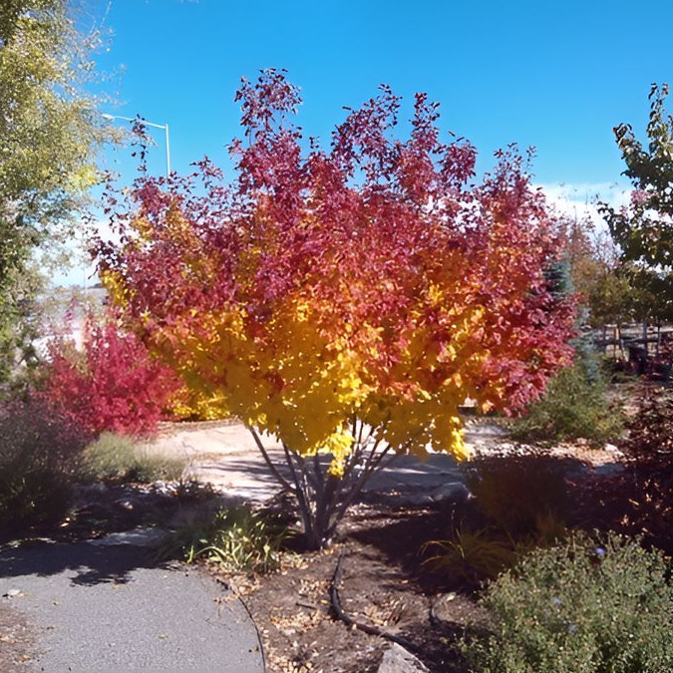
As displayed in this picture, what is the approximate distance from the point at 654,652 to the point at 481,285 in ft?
7.25

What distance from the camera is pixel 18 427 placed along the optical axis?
684 centimetres

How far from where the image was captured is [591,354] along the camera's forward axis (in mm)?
13044

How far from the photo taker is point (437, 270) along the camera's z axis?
483 centimetres

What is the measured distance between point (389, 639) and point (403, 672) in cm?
71

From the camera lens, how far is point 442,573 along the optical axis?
520 cm

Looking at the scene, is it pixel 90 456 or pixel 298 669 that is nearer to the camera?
pixel 298 669

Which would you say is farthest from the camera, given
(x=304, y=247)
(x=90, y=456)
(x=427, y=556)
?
(x=90, y=456)

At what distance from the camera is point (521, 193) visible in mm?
4774

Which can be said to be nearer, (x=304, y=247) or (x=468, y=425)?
(x=304, y=247)

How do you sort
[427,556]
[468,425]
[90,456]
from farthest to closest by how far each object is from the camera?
[468,425]
[90,456]
[427,556]

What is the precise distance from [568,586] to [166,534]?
351cm

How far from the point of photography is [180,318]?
4.89 metres

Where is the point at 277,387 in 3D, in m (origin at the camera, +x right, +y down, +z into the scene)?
(-0.38, 0.33, 4.94)

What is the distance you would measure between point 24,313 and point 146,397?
10.7ft

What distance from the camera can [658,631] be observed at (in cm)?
321

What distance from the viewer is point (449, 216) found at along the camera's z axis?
196 inches

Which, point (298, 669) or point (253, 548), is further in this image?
point (253, 548)

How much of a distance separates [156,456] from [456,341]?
5.04 metres

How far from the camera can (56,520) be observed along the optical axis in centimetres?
682

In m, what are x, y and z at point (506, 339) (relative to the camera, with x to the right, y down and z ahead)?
(1.10, 0.02, 4.92)

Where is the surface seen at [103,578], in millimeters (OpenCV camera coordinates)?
(-1642, 1704, 5386)

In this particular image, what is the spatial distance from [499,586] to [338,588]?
1378mm
